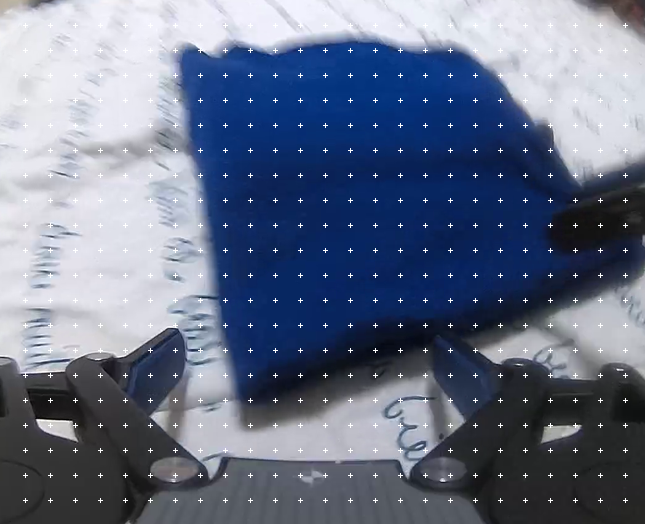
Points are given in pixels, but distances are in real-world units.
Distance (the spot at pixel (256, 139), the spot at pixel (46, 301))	123 millimeters
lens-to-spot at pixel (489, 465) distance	65 millimeters
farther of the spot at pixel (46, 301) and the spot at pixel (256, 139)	The spot at pixel (256, 139)
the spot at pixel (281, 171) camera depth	200 millimeters
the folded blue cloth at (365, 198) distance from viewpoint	198 millimeters
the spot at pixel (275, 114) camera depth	229 millimeters
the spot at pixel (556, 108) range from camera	337 millimeters
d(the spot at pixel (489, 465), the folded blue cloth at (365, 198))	146 millimeters
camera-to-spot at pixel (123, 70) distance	343 millimeters
